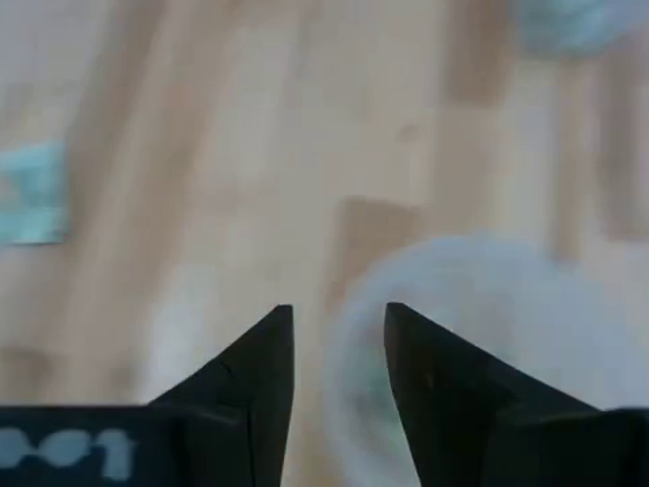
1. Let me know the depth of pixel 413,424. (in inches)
about 3.5 in
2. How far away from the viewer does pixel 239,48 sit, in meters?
about 0.281 m
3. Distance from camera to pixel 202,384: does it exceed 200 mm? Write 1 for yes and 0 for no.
0
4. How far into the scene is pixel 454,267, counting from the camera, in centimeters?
about 24.3 cm
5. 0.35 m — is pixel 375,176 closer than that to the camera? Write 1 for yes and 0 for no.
1
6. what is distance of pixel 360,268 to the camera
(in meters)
about 0.239 m
